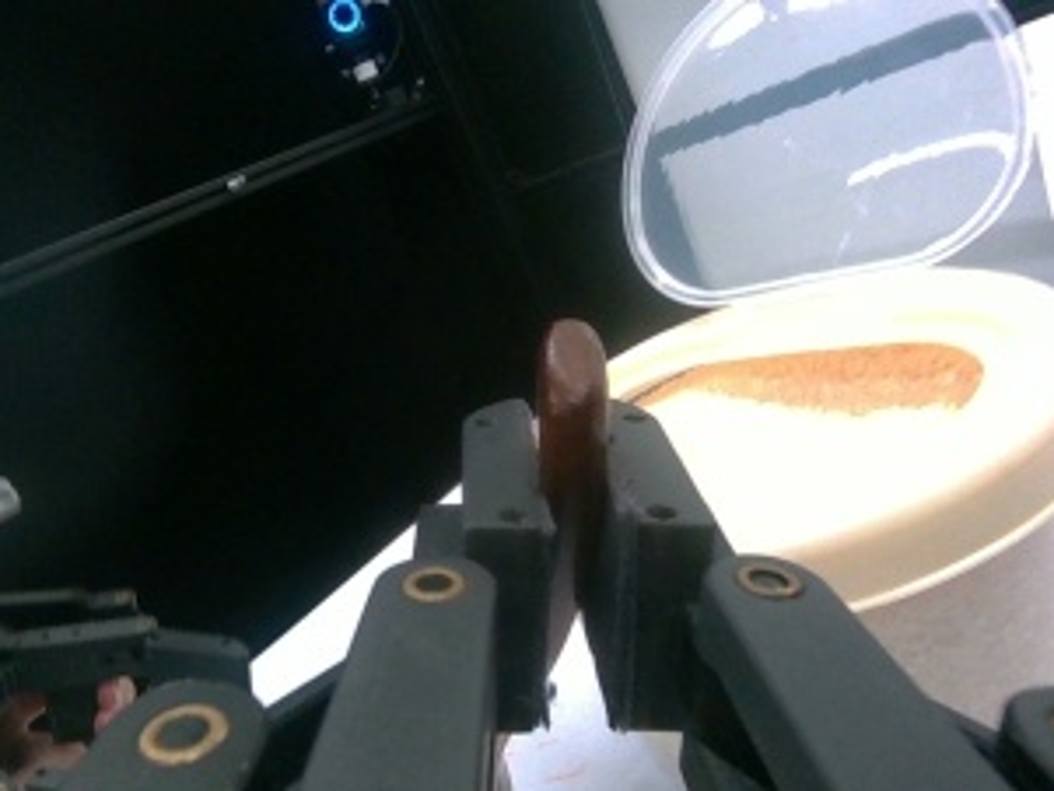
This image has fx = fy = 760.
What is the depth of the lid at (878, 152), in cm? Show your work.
True size ≈ 15.7 cm
Edge pixels: (632, 152), (1027, 152)
Apparent size = 1027 - 632 = 395 px
Depth = focal length · true size / apparent size = 760 · 15.7 / 395 = 30.2 cm
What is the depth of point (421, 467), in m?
1.492
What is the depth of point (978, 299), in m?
0.251
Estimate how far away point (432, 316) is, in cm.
151.2
